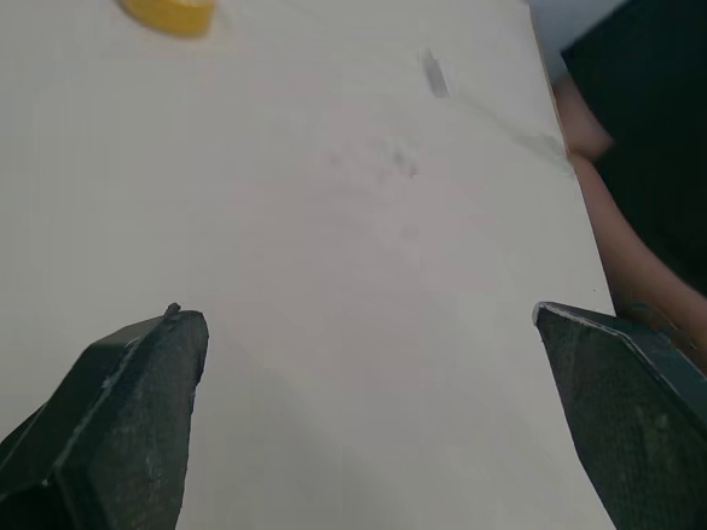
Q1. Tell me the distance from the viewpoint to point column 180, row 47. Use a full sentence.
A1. As far as I can tell, point column 180, row 47 is 24.8 centimeters from the camera.

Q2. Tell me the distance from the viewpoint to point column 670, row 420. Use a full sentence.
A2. As far as I can tell, point column 670, row 420 is 6.0 centimeters from the camera.

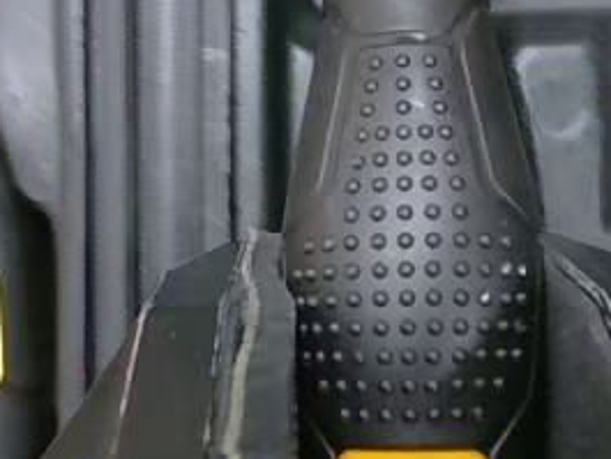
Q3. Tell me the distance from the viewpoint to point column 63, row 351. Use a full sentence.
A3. As far as I can tell, point column 63, row 351 is 11.3 centimeters from the camera.

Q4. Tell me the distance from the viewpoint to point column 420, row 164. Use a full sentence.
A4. As far as I can tell, point column 420, row 164 is 8.3 centimeters from the camera.

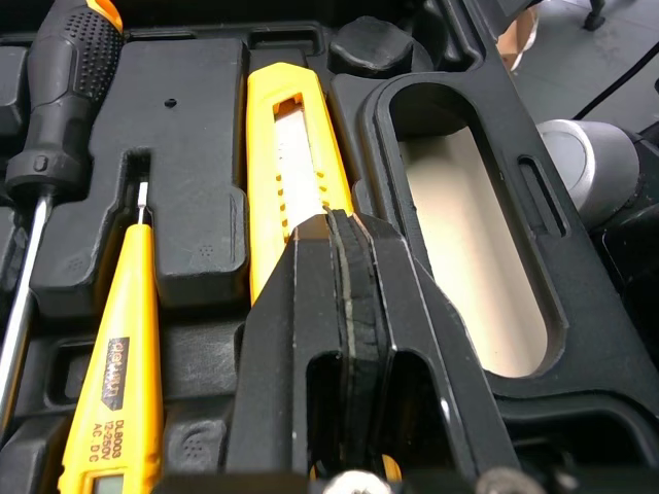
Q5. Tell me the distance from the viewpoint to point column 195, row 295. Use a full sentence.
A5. As far as I can tell, point column 195, row 295 is 9.2 centimeters from the camera.

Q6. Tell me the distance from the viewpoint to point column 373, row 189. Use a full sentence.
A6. As far as I can tell, point column 373, row 189 is 10.2 centimeters from the camera.

